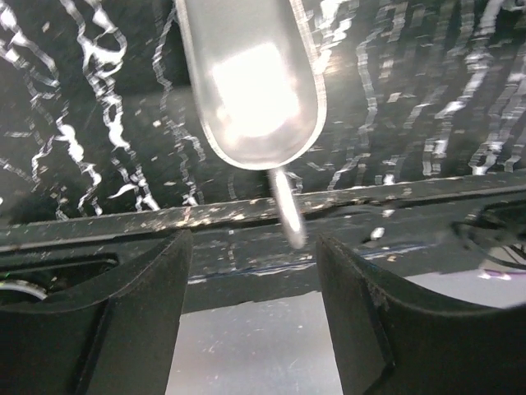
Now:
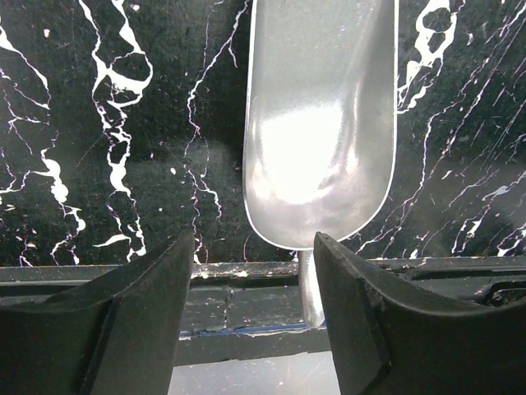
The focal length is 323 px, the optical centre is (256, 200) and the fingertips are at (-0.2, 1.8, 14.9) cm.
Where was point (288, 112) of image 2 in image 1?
[230, 57]
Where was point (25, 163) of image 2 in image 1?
[47, 132]
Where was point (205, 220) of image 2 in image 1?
[192, 164]
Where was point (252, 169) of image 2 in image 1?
[214, 114]
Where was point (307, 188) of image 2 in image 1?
[267, 123]
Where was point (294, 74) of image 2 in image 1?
[226, 24]
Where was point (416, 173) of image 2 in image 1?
[363, 99]
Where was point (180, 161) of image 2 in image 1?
[161, 114]
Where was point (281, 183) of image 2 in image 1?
[243, 121]
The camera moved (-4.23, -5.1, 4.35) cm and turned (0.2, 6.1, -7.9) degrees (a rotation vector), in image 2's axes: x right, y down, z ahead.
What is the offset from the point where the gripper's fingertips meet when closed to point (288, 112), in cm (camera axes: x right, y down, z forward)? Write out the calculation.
Match in image 1: (230, 57)
Lens distortion: small
Without the rotation = (230, 57) rotated by (-0.2, -6.1, 7.9) degrees = (215, 52)
Disparity in x = 215 - 288 = -73 px
Pixels from centre = 215 - 256 = -41 px
Depth = (focal length · move right - pixels from centre · move ahead) / disparity = (323 · (-4.23) - (-41) · 4.35) / (-73) = (-1366.29 - (-178.35)) / (-73) = -1187.94 / (-73) = 16.3 cm
Right of the camera = (x - centre x) · depth / focal length = (288 - 256) · 16.3 / 323 = 1.6 cm
Down from the camera = (y - centre y) · depth / focal length = (112 - 200) · 16.3 / 323 = -4.4 cm
Offset = (right, down, depth) - fingertips = (1.6, -4.4, 16.3) - (-0.2, 1.8, 14.9) = (1.8, -6.2, 1.4) cm
If I closed now, would that point be between the fingertips? no
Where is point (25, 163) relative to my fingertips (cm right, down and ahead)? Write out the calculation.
Match in image 1: (47, 132)
Lens distortion: small
Without the rotation = (47, 132) rotated by (-0.2, -6.1, 7.9) degrees = (7, 95)
Disparity in y = 95 - 163 = -68 px
Pixels from centre = 95 - 200 = -105 px
Depth = (focal length · move down - pixels from centre · move ahead) / disparity = (323 · (-5.1) - (-105) · 4.35) / (-68) = (-1647.3 - (-456.75)) / (-68) = -1190.55 / (-68) = 17.5 cm
Right of the camera ≈ -12.7 cm
Down from the camera ≈ -2.0 cm
Offset = (right, down, depth) - fingertips = (-12.7, -2.0, 17.5) - (-0.2, 1.8, 14.9) = (-12.5, -3.8, 2.6) cm
If I closed now, would that point be between the fingertips? no
